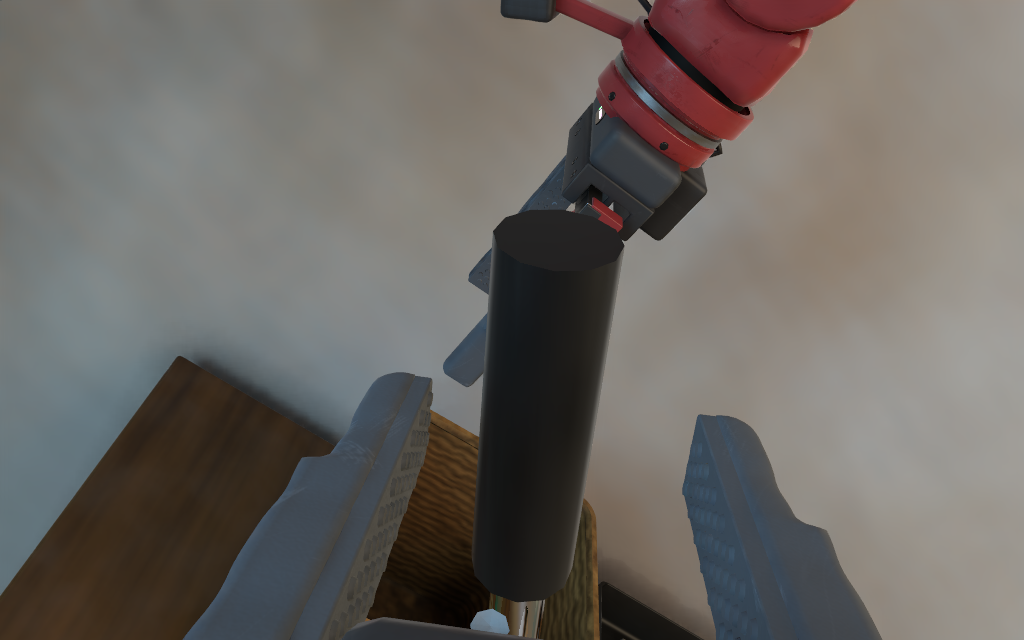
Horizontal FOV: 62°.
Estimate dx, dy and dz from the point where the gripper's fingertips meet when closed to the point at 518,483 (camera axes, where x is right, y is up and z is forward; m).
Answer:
(-0.008, -0.012, 0.014)

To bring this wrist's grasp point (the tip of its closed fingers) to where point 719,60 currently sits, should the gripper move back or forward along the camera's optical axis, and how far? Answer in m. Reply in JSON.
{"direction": "forward", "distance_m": 0.185}

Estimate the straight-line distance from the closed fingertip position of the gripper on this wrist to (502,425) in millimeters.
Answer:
14

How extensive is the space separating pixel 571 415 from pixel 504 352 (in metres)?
0.019

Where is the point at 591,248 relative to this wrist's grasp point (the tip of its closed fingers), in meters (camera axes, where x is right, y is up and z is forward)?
(0.006, 0.036, -0.008)

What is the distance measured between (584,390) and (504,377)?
0.016m

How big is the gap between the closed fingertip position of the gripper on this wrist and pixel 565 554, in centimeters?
4.5

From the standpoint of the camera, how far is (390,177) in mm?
707

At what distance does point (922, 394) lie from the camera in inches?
30.36

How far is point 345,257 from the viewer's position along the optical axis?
29.68 inches

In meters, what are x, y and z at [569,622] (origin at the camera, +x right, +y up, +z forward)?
(0.043, -0.224, 0.634)

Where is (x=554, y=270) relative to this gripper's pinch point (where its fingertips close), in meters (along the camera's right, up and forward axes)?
(-0.002, 0.031, -0.016)

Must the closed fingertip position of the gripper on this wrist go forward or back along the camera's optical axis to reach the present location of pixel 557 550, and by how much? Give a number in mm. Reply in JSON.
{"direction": "forward", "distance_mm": 27}

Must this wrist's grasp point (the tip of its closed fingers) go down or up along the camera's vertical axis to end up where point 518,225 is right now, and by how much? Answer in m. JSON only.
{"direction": "up", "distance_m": 0.040}

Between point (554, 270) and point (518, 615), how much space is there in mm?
102

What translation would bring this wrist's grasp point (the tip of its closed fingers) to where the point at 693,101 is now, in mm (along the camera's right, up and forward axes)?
(67, 114, 193)

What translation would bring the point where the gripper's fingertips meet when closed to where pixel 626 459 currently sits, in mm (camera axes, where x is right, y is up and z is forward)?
(104, -116, 682)

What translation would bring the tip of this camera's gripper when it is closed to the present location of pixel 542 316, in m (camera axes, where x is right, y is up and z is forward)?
(-0.004, 0.023, -0.010)

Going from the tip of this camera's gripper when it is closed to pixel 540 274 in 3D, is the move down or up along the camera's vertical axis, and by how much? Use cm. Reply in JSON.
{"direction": "up", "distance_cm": 3.0}

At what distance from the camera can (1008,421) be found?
0.778 meters
